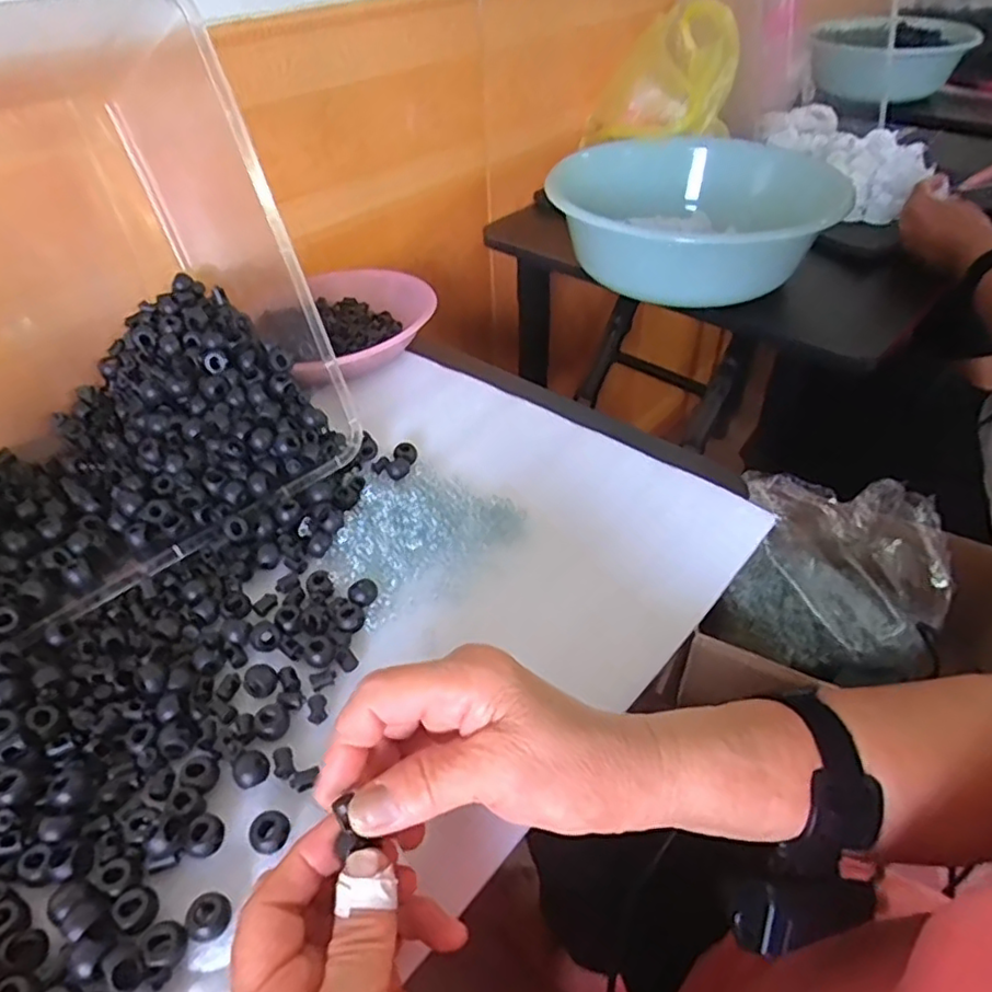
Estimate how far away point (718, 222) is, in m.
0.666
